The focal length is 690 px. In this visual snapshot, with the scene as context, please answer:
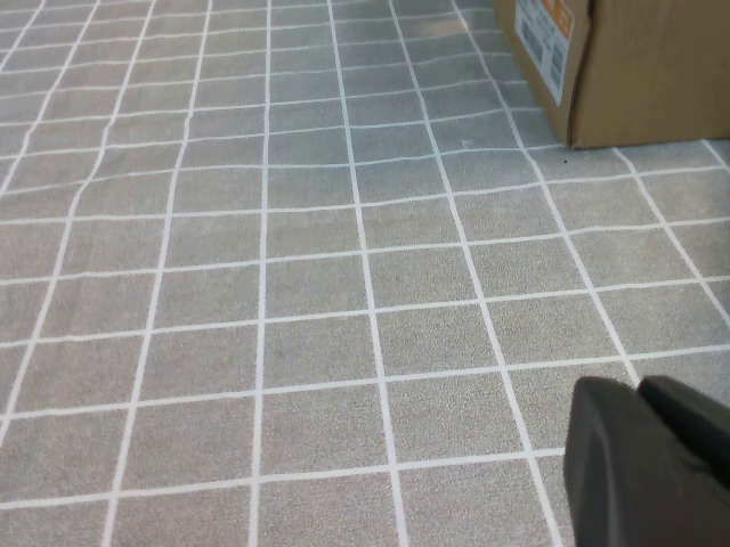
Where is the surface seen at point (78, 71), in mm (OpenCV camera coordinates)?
(-195, -150, 481)

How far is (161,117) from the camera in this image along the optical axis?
0.430m

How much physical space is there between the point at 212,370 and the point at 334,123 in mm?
196

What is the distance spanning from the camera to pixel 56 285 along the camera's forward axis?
321mm

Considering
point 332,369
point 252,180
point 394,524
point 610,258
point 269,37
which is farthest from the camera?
point 269,37

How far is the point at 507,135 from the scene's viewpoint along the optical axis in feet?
1.310

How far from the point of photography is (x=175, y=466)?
248mm

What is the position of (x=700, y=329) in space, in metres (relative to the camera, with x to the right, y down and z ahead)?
(0.139, 0.017, 0.285)

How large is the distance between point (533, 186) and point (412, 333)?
0.123m

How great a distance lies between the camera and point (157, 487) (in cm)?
24.3

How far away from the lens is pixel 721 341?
0.920 ft

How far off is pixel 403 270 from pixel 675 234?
0.429 ft

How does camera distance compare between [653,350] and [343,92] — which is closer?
[653,350]

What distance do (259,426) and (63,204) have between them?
0.188m

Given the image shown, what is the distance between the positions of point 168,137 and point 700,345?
30.5 cm

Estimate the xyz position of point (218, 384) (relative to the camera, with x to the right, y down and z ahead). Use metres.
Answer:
(-0.057, 0.038, 0.275)

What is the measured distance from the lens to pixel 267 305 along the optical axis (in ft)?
1.004

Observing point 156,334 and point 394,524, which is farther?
point 156,334

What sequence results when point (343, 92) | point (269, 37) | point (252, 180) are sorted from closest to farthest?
point (252, 180) → point (343, 92) → point (269, 37)

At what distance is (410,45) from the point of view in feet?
1.614

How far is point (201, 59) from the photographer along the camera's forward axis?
1.597 ft

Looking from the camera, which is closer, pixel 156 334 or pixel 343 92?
pixel 156 334

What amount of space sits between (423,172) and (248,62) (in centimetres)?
18.1
